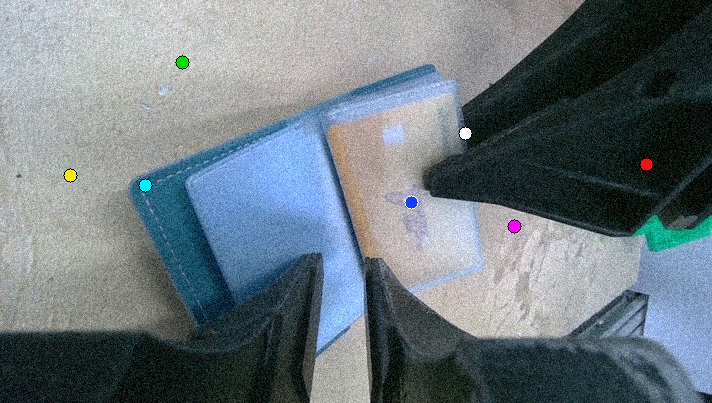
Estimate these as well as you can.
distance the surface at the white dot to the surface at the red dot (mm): 66
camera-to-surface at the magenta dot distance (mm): 287
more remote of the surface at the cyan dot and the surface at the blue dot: surface at the blue dot
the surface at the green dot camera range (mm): 121
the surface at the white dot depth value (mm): 156
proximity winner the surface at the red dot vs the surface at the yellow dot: surface at the yellow dot
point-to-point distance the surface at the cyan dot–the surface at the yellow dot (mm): 20
